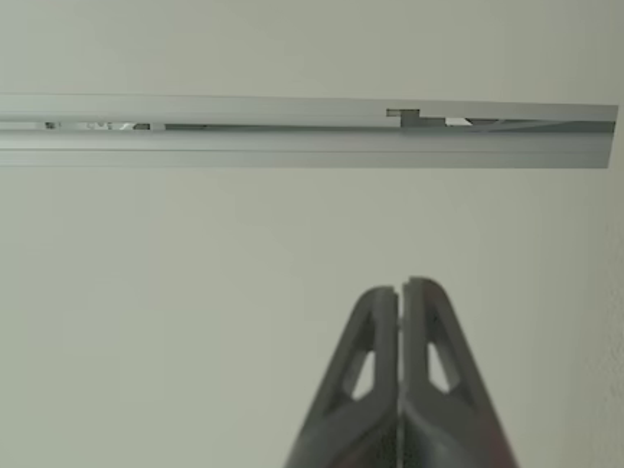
Depth reading at the spot at pixel <101, 389>?

88.7 cm

What is the distance between the camera and the spot at pixel <15, 51>?

72.7 cm

how far is it the spot at pixel <352, 102> to the spot at pixel <15, 51>

33.1 cm

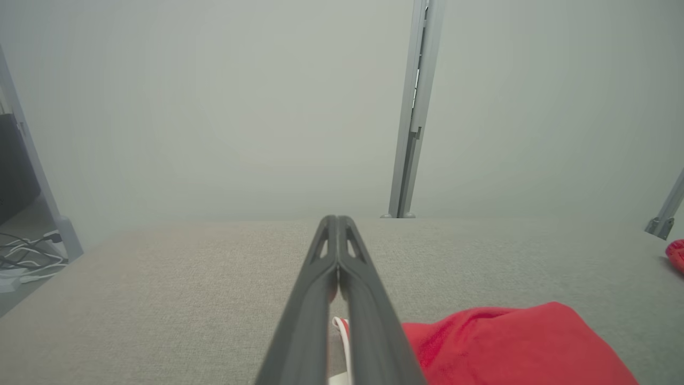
Depth reading at the spot at pixel <103, 226>?

73.7 cm

What is the distance between the camera and the garment at <507, 343>?

19.2 cm

how far is it the garment at <507, 343> to the spot at pixel <517, 100>

73.1 cm

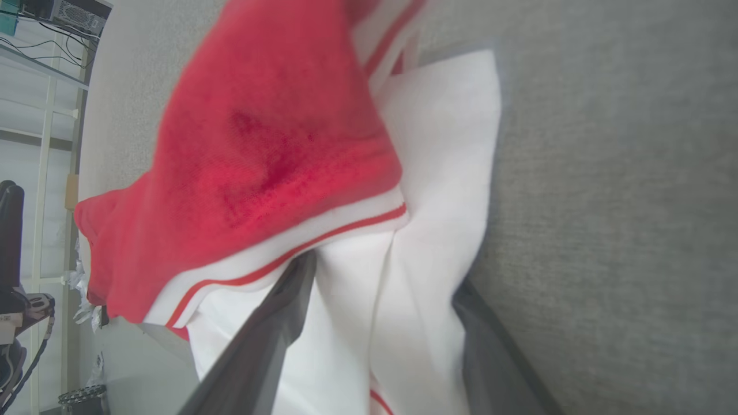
Depth reading at the white cloth at <438, 173>?

8.3 cm

What is the distance between the camera and the spot at pixel <67, 112>?

170.0 cm

how far is it the spot at pixel <144, 300> to the white cloth at <438, 173>

14.6 cm

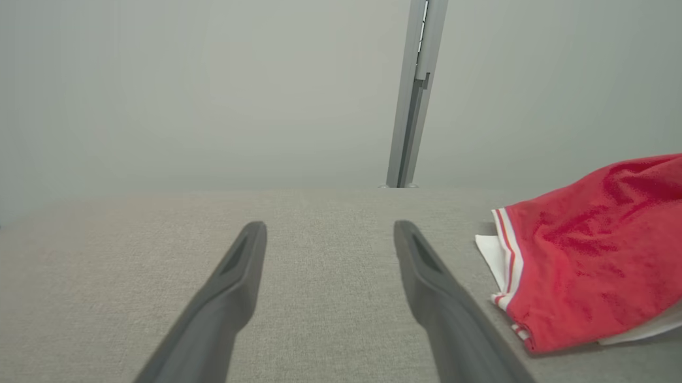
Depth reading at the garment at <622, 245>?

24.6 cm

What is the distance between the camera and the spot at pixel <364, 15>?

63.4 cm

how far is it the garment at <622, 245> to the spot at pixel <106, 233>

47.8 cm

